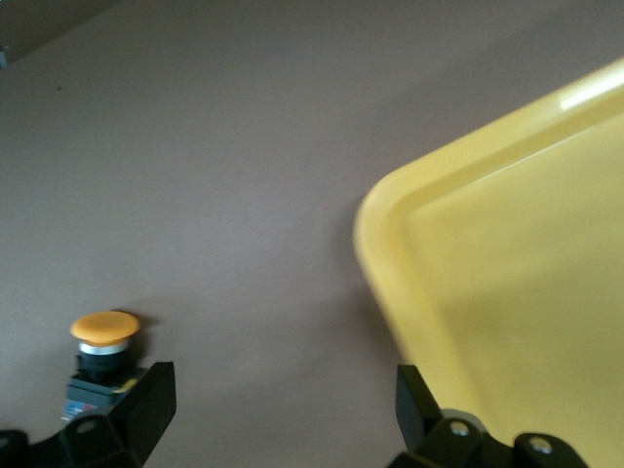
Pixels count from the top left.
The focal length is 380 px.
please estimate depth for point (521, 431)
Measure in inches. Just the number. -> 8.8
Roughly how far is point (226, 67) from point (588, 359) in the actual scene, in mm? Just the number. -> 283
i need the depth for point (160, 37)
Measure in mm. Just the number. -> 253
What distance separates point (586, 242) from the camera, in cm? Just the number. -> 21.2
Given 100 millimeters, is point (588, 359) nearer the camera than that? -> No
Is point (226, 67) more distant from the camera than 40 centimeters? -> No
